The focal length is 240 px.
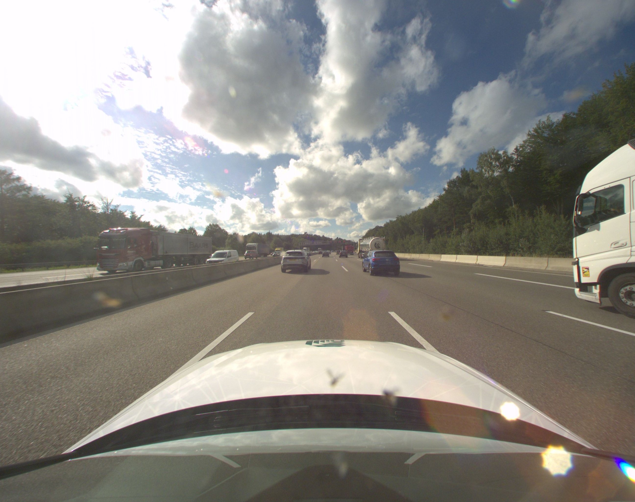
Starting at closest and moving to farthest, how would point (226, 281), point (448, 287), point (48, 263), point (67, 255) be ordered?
point (448, 287) → point (226, 281) → point (48, 263) → point (67, 255)

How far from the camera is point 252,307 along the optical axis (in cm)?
659

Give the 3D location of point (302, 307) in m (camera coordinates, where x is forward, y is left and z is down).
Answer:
(6.49, 0.53, 1.54)

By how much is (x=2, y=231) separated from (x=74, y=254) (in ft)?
62.5

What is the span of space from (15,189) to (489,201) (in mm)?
89102

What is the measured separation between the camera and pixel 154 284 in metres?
8.79

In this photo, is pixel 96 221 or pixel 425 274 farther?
pixel 96 221

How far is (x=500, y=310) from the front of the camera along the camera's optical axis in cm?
585

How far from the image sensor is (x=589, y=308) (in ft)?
19.4

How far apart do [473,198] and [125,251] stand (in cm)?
6595

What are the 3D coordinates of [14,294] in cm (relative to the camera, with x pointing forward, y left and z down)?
(484, 628, 91)

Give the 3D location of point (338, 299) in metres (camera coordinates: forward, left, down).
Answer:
(7.41, -0.53, 1.55)

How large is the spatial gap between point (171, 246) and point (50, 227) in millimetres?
49435

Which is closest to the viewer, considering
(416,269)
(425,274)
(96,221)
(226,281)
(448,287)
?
(448,287)

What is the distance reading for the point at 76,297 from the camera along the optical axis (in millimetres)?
6013

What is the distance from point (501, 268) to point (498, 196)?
42.5 meters

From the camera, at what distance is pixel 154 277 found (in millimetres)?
8791

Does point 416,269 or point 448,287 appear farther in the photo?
point 416,269

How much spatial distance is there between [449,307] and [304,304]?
3.91 meters

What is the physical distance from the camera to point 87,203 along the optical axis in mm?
51674

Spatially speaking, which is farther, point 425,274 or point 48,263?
point 48,263

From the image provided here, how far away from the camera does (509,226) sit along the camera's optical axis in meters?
43.5

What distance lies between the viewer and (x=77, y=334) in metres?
4.48
